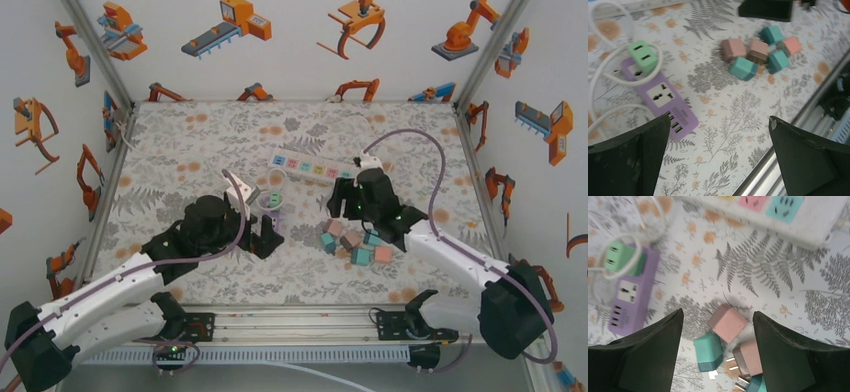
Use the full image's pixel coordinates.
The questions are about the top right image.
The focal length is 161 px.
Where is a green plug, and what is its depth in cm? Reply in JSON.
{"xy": [643, 56], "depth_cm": 22.2}
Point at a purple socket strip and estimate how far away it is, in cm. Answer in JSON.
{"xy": [663, 96], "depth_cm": 26.4}
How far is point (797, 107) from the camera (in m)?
0.375
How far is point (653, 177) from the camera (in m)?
0.112
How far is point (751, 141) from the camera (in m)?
0.324
